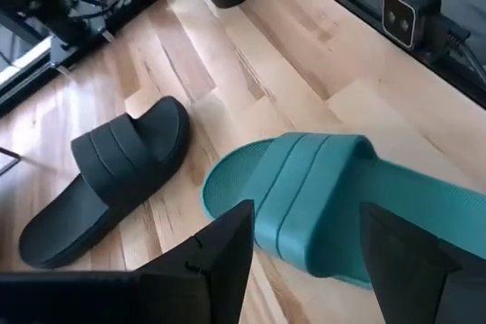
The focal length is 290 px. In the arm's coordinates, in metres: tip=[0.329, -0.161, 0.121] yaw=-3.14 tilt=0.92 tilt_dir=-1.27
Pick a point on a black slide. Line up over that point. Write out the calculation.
Black slide: at (130, 153)
Where the gripper would land: (359, 266)
Error right in the picture ~ -0.217 m
Error up in the picture ~ 0.122 m
Picture right, in the arm's axes = (cos(yaw), sin(yaw)) = (cos(-3.14), sin(-3.14)) = (-1.000, -0.002)
Picture up, in the arm's axes = (-sin(yaw), cos(yaw)) = (0.002, -1.000)
Move = error right * picture right + error up * picture up = -0.217 * (-1.000, -0.002) + 0.122 * (0.002, -1.000) = (0.217, -0.122) m
New position = tip + move = (0.329, -0.161) + (0.217, -0.122) = (0.546, -0.283) m
Length of the move = sqrt(0.217**2 + (-0.122)**2) = 0.249 m
Lined up to begin with (within 0.02 m)? 0.249 >= 0.02, so no
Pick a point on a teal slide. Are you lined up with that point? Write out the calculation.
Teal slide: at (307, 175)
Where the gripper would land: (359, 266)
Error right in the picture ~ -0.025 m
Error up in the picture ~ 0.060 m
Picture right, in the arm's axes = (cos(yaw), sin(yaw)) = (cos(-3.14), sin(-3.14)) = (-1.000, -0.002)
Picture up, in the arm's axes = (-sin(yaw), cos(yaw)) = (0.002, -1.000)
Move = error right * picture right + error up * picture up = -0.025 * (-1.000, -0.002) + 0.060 * (0.002, -1.000) = (0.025, -0.060) m
New position = tip + move = (0.329, -0.161) + (0.025, -0.060) = (0.354, -0.221) m
Length of the move = sqrt(0.025**2 + (-0.060)**2) = 0.065 m
Lined up (within 0.02 m)? 0.065 >= 0.02, so no
